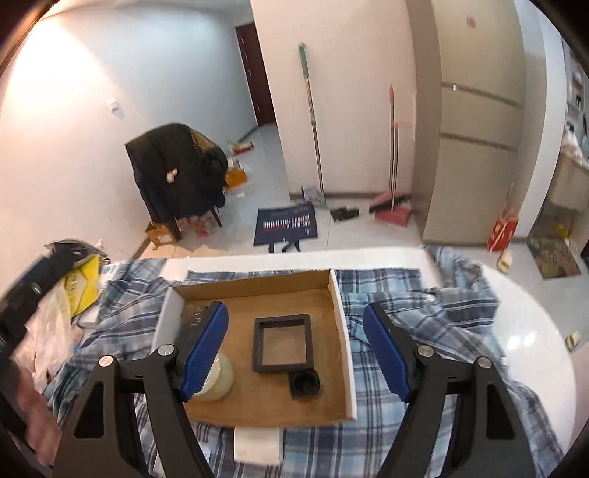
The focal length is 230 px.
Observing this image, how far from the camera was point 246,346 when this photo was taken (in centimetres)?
26.1

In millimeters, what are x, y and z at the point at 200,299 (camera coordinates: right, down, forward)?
(-142, 82, 317)

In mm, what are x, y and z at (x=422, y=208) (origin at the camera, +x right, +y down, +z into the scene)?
(785, -226, 1204)

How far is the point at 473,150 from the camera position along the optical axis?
0.761 m

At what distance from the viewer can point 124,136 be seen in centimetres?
134.9

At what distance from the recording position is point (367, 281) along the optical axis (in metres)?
0.308

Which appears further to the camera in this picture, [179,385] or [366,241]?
[366,241]

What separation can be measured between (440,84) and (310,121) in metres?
0.879

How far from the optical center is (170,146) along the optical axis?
1.123m

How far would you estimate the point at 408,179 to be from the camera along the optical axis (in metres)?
1.429

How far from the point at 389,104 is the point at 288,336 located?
1.433 meters

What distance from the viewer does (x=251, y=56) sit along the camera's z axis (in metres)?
2.900

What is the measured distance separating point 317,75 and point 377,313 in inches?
57.74

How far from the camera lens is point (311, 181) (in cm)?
164.8

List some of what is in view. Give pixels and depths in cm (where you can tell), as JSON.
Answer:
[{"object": "black coat", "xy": [177, 172], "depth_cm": 119.9}, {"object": "white table", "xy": [530, 331]}, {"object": "small black cube", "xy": [304, 383], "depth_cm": 19.1}, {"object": "shallow cardboard box", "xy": [257, 283], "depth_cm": 29.5}, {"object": "blue plaid cloth", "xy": [412, 316], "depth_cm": 23.6}, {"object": "white paper", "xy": [257, 445]}]

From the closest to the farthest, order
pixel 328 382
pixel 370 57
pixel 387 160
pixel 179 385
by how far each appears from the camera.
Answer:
pixel 179 385, pixel 328 382, pixel 370 57, pixel 387 160

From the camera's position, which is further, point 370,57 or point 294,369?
point 370,57

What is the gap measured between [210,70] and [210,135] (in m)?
1.033
